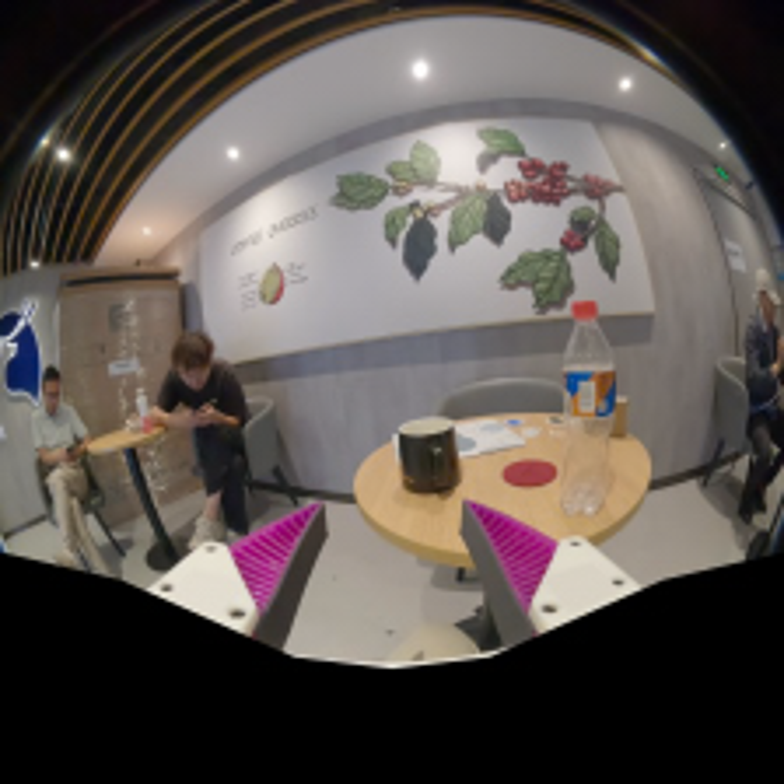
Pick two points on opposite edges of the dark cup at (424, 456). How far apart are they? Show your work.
Real size: about 8.3 cm
Opposite edges: (401, 459), (457, 452)
Apparent size = sqrt((457 - 401)^2 + (459 - 452)^2) = 56 px
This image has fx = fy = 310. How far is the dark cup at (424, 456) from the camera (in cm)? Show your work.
Depth = focal length * real size / apparent size = 310 * 8.3 / 56 = 45.9 cm
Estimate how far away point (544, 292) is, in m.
1.270
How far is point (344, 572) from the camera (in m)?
1.295
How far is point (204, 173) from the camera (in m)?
1.379
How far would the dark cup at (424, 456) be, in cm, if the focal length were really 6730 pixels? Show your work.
Depth = focal length * real size / apparent size = 6730 * 8.3 / 56 = 997.5 cm
